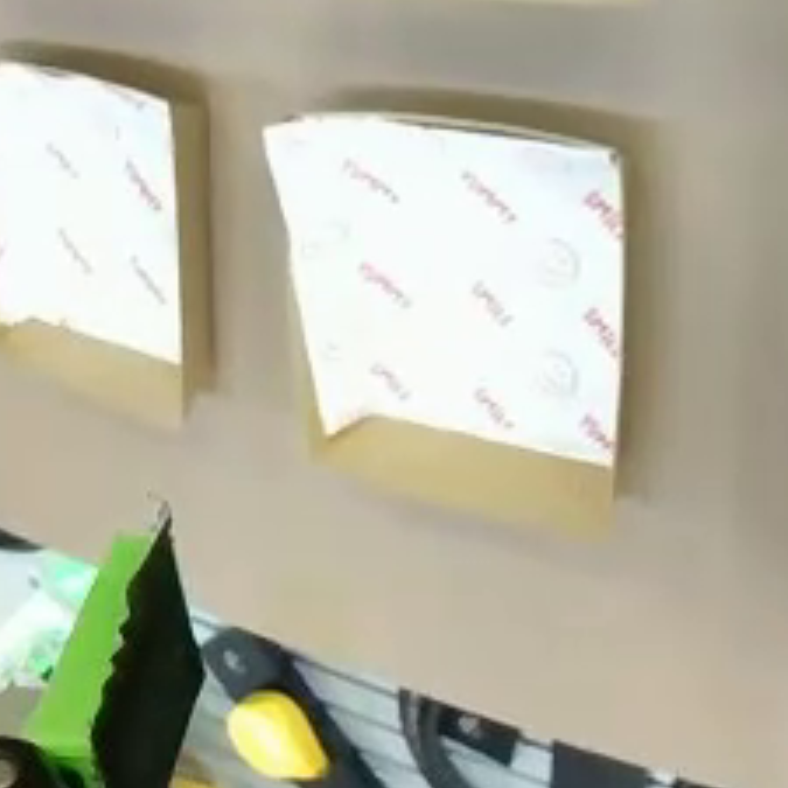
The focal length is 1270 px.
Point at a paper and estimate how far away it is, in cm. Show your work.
Location: (453, 250)
Opposite edges: (290, 267), (621, 305)
Size in the image = √((621 − 290)² + (305 − 267)²) = 333 px
True size ≈ 12.2 cm
Distance from the camera = focal length × true size / size in the image = 1270 × 12.2 / 333 = 46.5 cm
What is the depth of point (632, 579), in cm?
47.8
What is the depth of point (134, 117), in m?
0.496
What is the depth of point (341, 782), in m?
0.789
